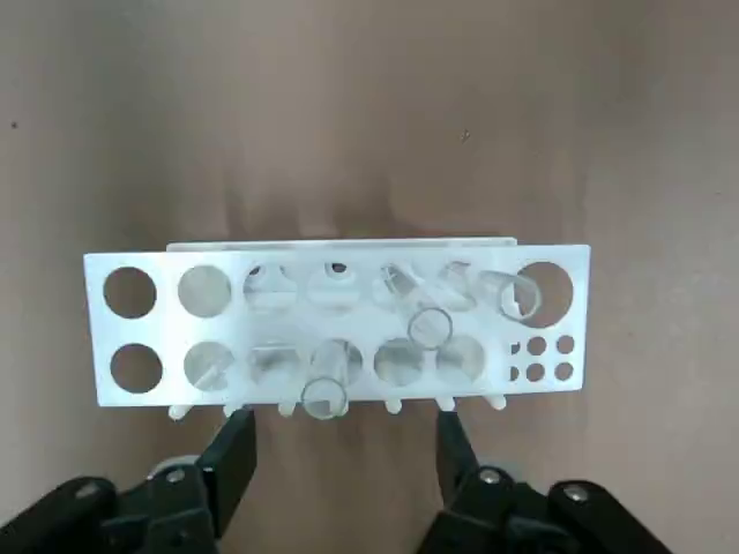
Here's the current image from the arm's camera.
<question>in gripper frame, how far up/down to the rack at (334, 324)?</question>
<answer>Up 2.8 centimetres</answer>
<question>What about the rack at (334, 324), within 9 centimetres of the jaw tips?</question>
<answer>Yes</answer>
